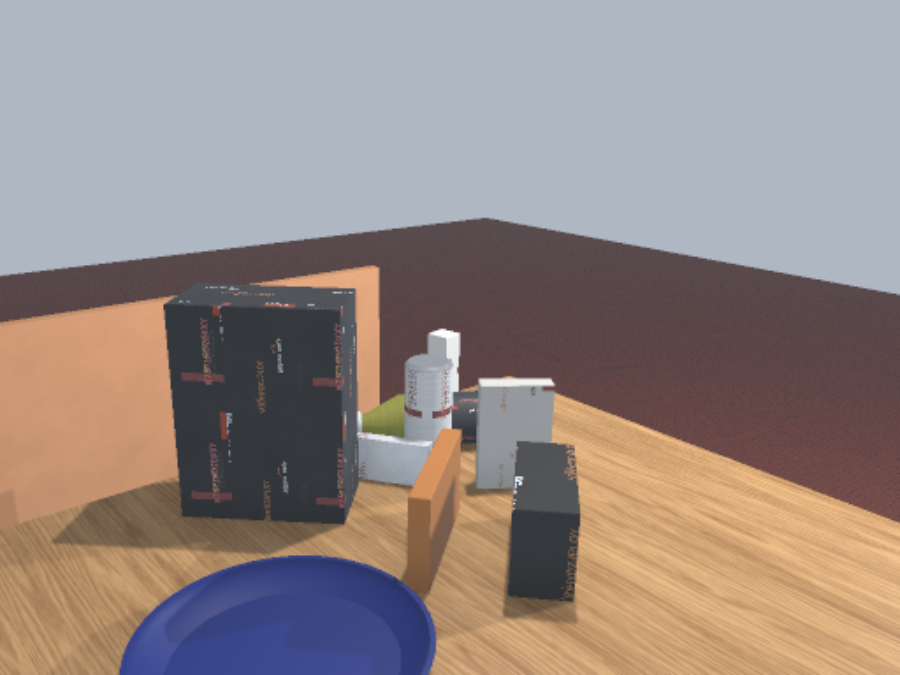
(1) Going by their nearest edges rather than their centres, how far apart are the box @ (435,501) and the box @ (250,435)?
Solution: ~0.087 metres
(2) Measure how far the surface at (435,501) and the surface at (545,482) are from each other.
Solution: ~0.102 metres
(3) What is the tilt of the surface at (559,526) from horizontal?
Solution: ~90 deg
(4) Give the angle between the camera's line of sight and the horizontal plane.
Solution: ~17 deg
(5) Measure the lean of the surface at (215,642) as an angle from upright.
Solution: ~90 deg
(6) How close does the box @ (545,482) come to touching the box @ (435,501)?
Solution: ~0.057 metres
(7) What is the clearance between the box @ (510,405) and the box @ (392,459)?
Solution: ~0.050 metres
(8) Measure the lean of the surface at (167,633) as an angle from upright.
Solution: ~53 deg
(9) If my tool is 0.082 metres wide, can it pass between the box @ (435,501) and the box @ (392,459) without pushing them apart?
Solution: no
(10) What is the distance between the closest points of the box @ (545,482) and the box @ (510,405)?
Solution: ~0.060 metres
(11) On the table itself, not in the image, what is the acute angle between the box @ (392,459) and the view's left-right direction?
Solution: ~15 deg
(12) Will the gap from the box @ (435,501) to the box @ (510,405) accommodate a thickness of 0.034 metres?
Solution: yes
